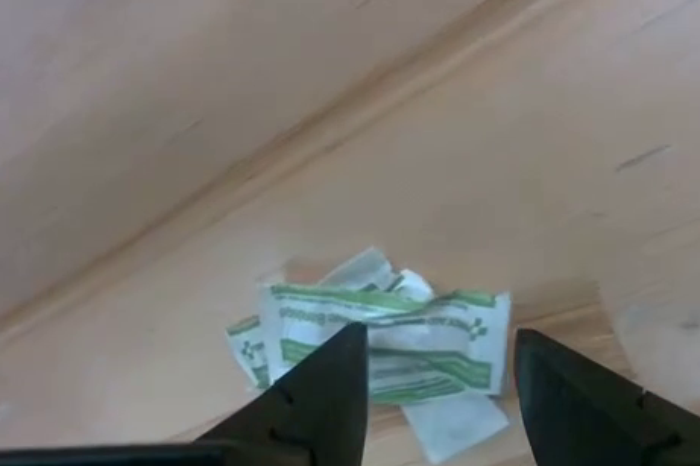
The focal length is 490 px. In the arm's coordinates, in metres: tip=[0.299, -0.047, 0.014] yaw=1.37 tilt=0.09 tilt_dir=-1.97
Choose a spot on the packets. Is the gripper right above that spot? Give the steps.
Packets: pixel (384, 349)
Spot straight below the gripper: (447, 331)
Gap right in the image: about -0.015 m
Gap up in the image: about -0.006 m
Image right, in the arm's axes = (cos(yaw), sin(yaw)) = (cos(1.37), sin(1.37)) = (0.199, 0.980)
Image up, in the arm's axes = (-sin(yaw), cos(yaw)) = (-0.980, 0.199)
Move = gap right * image right + gap up * image up = -0.015 * (0.199, 0.980) + (-0.006) * (-0.980, 0.199) = (0.003, -0.016) m
Target = tip + move = (0.299, -0.047) + (0.003, -0.016) = (0.302, -0.063) m
Distance to move = sqrt(0.003^2 + (-0.016)^2) = 0.016 m
Lined up (within 0.02 m)? 0.016 < 0.02, so yes
